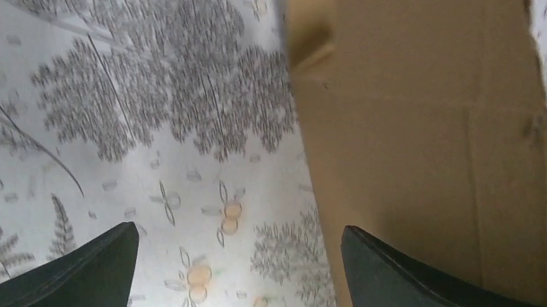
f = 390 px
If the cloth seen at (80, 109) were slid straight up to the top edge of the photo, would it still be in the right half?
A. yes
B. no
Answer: B.
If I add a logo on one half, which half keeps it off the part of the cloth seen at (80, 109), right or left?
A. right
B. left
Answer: A.
